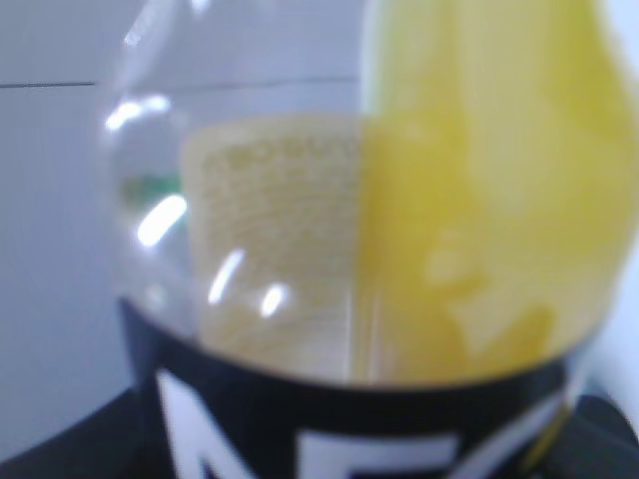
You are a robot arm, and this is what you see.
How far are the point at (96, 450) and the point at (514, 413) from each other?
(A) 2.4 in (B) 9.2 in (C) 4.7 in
(A)
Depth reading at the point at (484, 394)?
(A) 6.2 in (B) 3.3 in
(B)
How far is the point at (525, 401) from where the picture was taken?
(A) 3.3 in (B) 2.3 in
(A)
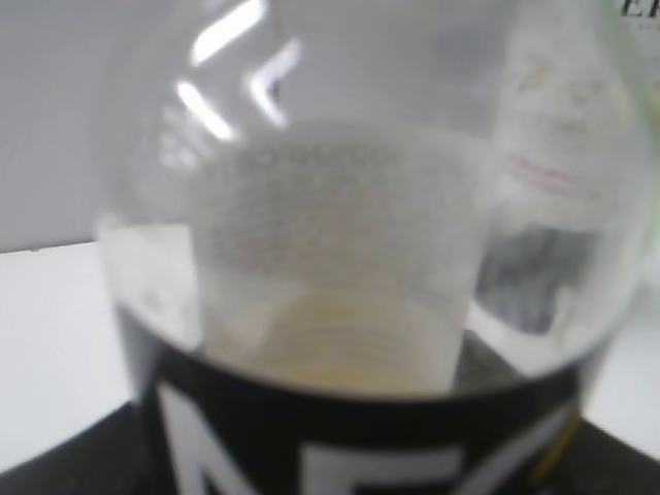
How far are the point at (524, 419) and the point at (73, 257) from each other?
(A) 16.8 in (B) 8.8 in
(B)
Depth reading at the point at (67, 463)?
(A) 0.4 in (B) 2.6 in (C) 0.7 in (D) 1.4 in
(B)
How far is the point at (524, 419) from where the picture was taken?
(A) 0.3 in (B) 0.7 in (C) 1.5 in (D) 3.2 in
(D)
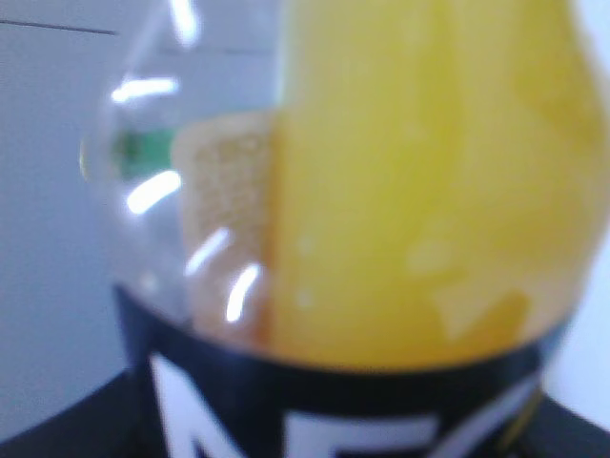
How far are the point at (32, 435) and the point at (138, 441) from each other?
0.6 in.
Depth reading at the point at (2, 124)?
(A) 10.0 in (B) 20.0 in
(A)
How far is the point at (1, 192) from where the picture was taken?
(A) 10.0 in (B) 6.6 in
(A)
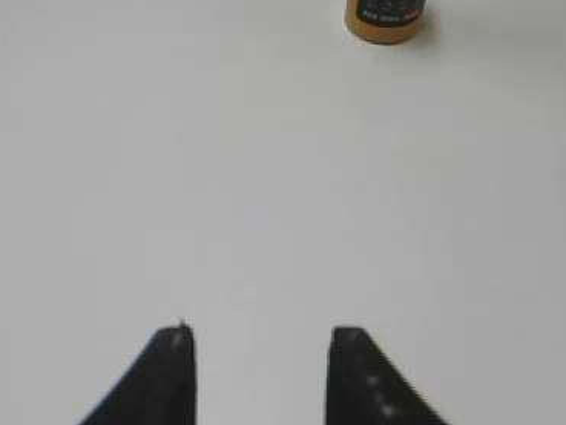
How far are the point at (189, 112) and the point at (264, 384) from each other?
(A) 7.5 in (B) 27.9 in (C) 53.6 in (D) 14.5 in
(A)
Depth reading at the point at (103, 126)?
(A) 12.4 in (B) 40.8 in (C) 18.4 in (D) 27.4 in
(C)
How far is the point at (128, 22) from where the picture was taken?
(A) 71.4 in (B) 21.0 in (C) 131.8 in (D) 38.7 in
(B)
